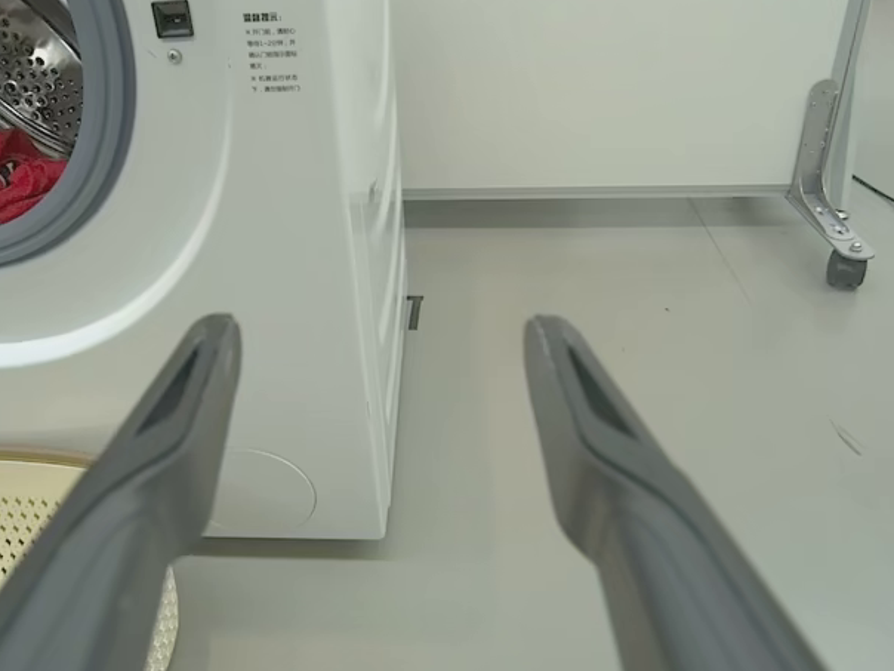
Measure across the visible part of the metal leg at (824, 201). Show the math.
Real size ≈ 23.8 cm
Endpoints: (807, 107), (841, 288)
Size in the image = sqrt((841 - 807)^2 + (288 - 107)^2) = 184 px
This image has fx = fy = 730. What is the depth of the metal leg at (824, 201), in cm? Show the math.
Distance from the camera = focal length * real size / size in the image = 730 * 23.8 / 184 = 94.4 cm
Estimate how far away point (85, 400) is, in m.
0.543
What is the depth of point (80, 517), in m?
0.069
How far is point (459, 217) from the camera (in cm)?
114.2
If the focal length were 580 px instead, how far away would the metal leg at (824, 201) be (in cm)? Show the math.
Distance from the camera = focal length * real size / size in the image = 580 * 23.8 / 184 = 75.0 cm
